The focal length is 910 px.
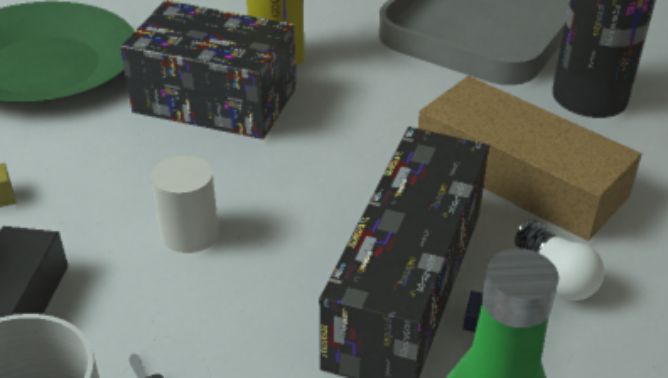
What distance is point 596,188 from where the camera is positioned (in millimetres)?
704

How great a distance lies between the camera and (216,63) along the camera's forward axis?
31.27 inches

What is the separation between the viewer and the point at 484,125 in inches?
30.18

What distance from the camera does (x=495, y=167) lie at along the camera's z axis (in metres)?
0.756

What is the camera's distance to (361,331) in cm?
58.4

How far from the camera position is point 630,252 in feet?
2.352

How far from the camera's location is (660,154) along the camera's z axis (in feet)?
2.689
